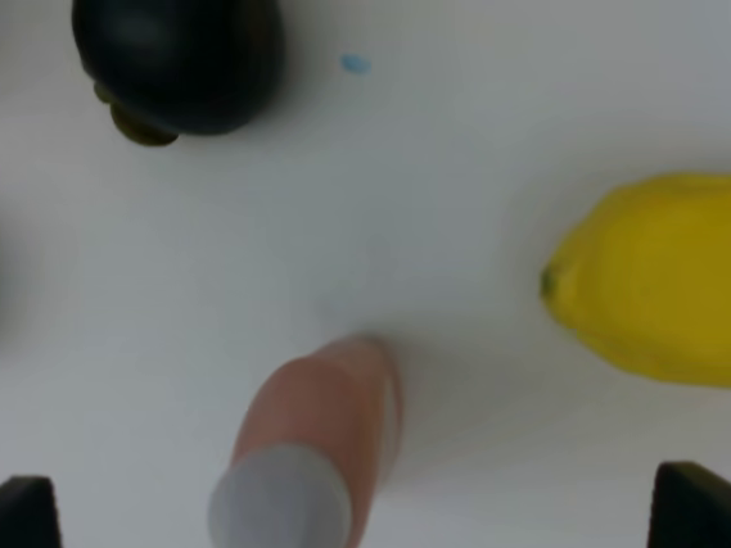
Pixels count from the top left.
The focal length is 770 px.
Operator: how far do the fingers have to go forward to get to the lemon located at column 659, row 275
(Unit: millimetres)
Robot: 94
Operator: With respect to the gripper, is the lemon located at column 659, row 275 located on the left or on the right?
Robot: right
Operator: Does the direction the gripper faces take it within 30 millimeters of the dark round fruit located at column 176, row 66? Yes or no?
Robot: No
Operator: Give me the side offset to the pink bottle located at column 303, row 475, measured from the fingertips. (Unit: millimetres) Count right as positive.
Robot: -10
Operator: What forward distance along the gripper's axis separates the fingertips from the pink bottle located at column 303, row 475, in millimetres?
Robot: 36
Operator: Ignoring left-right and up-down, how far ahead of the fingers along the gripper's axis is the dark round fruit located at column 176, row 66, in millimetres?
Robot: 121
